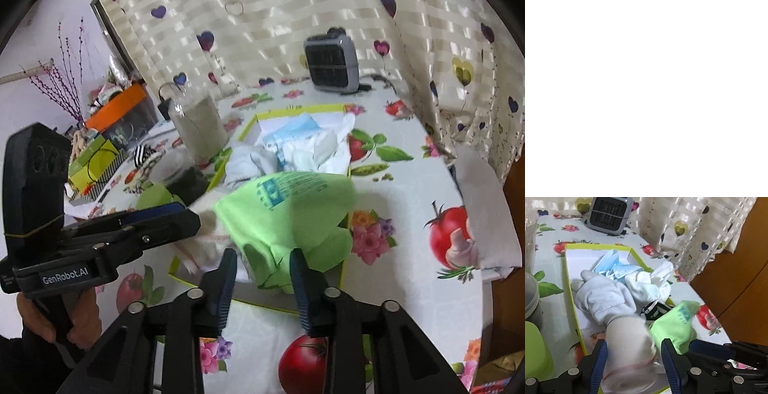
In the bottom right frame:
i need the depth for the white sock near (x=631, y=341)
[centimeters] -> 12.6 cm
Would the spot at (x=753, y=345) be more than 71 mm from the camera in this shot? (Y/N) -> Y
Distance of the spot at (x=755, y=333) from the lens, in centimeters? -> 75.8 cm
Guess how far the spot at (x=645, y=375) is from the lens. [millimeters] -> 116 mm
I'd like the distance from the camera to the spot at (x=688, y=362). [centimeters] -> 8.6 cm
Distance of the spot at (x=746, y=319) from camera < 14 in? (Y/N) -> N
